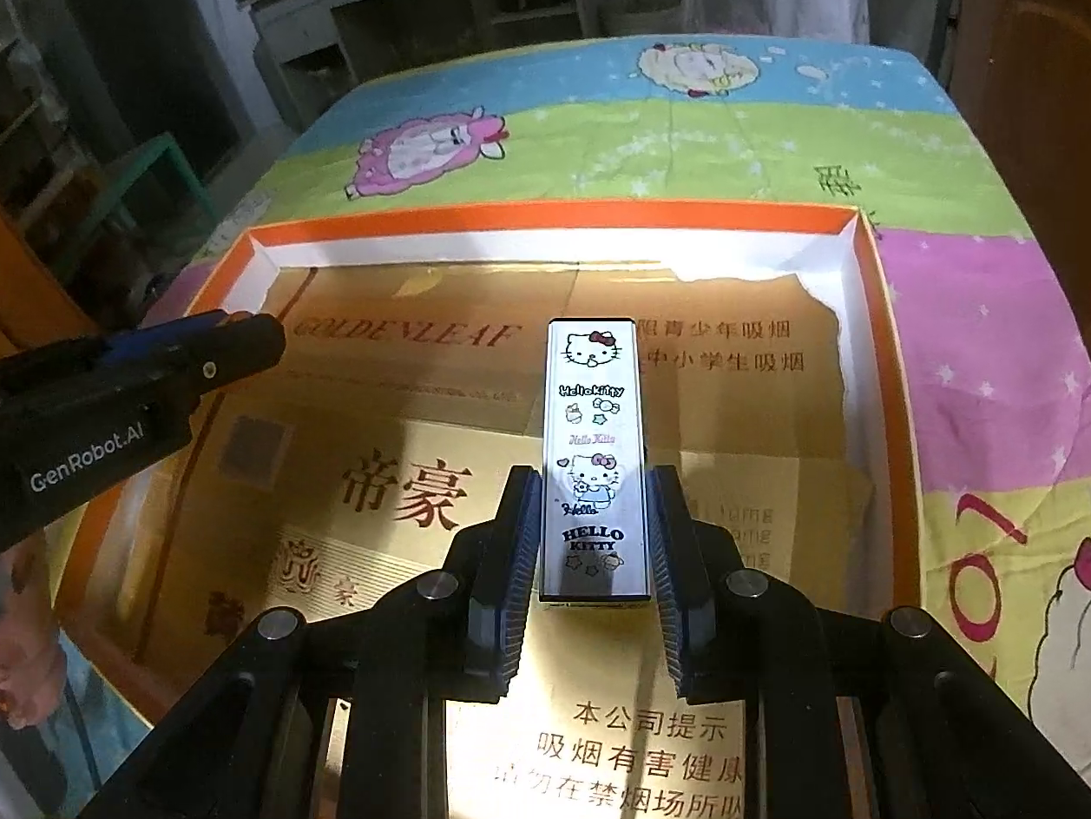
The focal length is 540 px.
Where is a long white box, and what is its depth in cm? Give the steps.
Position in the image: (593, 443)
Opposite edges: (542, 461), (645, 461)
Size in pixels = 645 - 542 = 103 px
Physical size ≈ 2.5 cm
Distance = focal length * physical size / size in pixels = 540 * 2.5 / 103 = 13.1 cm
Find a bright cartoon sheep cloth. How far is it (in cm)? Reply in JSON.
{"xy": [677, 131], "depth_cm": 29.0}
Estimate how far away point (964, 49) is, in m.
0.682
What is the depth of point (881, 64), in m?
0.336
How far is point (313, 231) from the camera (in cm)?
24.0
